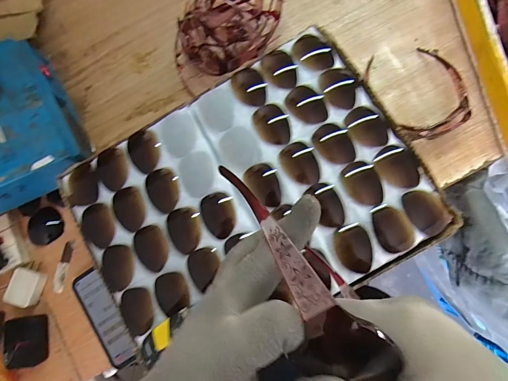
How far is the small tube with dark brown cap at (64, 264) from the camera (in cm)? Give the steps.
Opposite edges: (70, 240), (55, 293)
Real size: about 9.3 cm
Size in pixels = sqrt((70 - 55)^2 + (293 - 240)^2) = 55 px
Focal length: about 320 px
Distance from the camera = focal length * real size / size in pixels = 320 * 9.3 / 55 = 54.1 cm
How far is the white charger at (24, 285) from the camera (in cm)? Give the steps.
Opposite edges: (32, 269), (17, 307)
Real size: about 6.9 cm
Size in pixels = sqrt((32 - 17)^2 + (307 - 269)^2) = 41 px
Distance from the camera = focal length * real size / size in pixels = 320 * 6.9 / 41 = 53.9 cm
